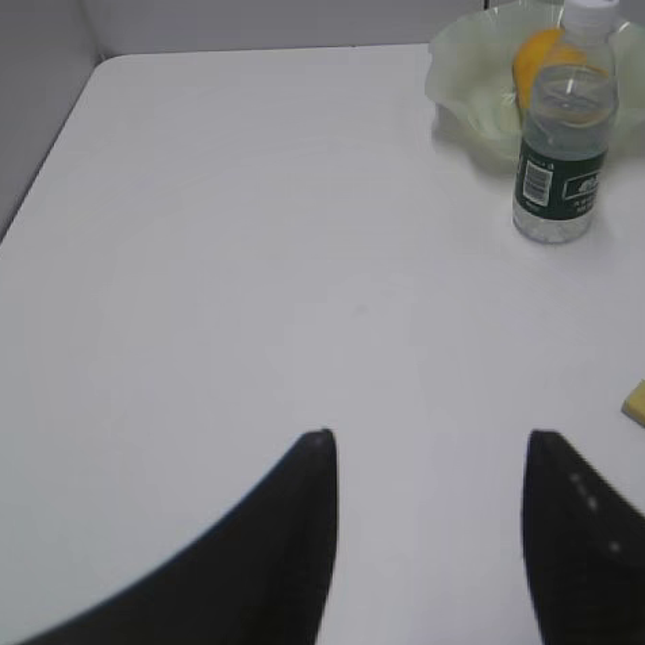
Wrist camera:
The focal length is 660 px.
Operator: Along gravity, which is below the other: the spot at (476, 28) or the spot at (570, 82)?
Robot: The spot at (476, 28)
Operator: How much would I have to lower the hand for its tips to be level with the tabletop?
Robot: 23.5cm
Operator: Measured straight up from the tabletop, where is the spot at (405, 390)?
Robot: 0.0cm
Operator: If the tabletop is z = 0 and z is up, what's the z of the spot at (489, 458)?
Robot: 0.0cm
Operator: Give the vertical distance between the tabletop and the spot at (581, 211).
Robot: 2.9cm
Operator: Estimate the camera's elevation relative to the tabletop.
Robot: 34.9cm
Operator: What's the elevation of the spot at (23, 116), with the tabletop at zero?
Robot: 4.2cm
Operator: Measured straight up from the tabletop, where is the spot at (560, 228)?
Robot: 1.7cm
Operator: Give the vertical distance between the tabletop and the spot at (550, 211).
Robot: 3.3cm
